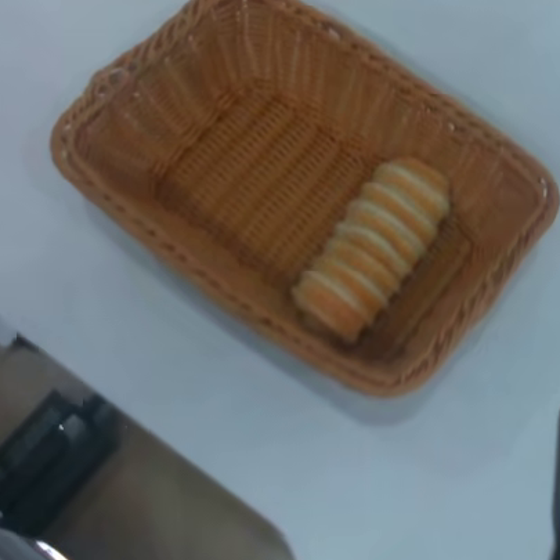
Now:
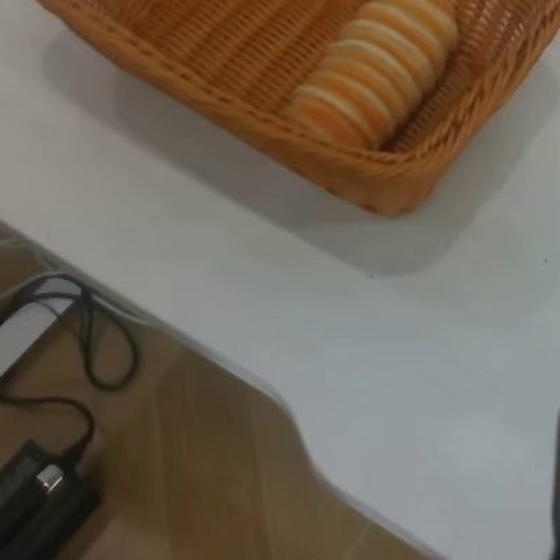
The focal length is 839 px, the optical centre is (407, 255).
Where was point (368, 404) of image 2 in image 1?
[353, 549]
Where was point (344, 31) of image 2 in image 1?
[350, 210]
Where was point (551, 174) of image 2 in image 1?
[520, 337]
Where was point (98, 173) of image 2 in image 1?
[136, 322]
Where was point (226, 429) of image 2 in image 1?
hidden
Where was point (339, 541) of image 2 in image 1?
hidden
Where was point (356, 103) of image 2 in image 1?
[356, 292]
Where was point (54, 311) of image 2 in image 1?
hidden
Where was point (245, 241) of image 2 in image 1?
[258, 393]
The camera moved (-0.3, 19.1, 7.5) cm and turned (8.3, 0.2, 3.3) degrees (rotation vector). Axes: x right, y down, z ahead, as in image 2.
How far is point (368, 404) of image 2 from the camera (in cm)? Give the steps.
Same point in image 1: (353, 549)
Lens distortion: small
With the camera's turn undone = (353, 549) rotated by (-8.3, -0.2, -3.3) degrees = (368, 697)
Disparity in y = 697 - 404 = 293 px
Pixels from centre = 697 - 255 = 442 px
Depth = (focal length × move down - pixels from centre × move ahead) / disparity = (839 × 19.1 - 442 × 7.5) / 293 = (16024.9 - 3315) / 293 = 12709.9 / 293 = 43.4 cm
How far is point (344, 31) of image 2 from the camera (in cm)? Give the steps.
Same point in image 1: (350, 210)
Lens distortion: small
With the camera's turn undone = (350, 210) rotated by (-8.3, -0.2, -3.3) degrees = (348, 335)
Disparity in y = 335 - 31 = 304 px
Pixels from centre = 335 - 255 = 80 px
Depth = (focal length × move down - pixels from centre × move ahead) / disparity = (839 × 19.1 - 80 × 7.5) / 304 = (16024.9 - 600) / 304 = 15424.9 / 304 = 50.7 cm
